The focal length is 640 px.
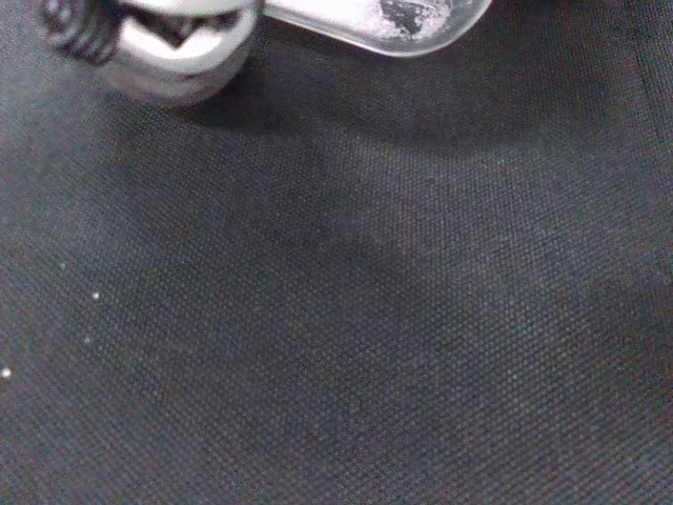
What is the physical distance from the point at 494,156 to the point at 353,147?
24mm

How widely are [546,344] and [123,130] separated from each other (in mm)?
79

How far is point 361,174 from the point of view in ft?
0.36

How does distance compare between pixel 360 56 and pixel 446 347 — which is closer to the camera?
pixel 446 347

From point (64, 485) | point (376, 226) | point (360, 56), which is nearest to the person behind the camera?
point (64, 485)

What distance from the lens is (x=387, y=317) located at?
3.72 inches

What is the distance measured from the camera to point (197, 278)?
9.8 cm

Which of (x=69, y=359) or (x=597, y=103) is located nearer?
(x=69, y=359)

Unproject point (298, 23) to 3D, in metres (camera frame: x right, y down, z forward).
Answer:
(-0.008, -0.047, 0.131)

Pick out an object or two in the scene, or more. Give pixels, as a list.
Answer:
- clear weighing funnel [395,16]

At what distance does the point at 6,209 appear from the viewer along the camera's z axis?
0.345 feet

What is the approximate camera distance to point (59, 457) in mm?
83

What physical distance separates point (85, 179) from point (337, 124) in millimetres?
44

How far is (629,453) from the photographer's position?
83mm

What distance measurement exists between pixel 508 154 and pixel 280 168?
0.04m

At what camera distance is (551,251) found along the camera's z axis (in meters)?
0.10

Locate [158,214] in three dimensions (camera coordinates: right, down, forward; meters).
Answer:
(-0.029, -0.006, 0.105)

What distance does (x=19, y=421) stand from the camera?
0.09 metres
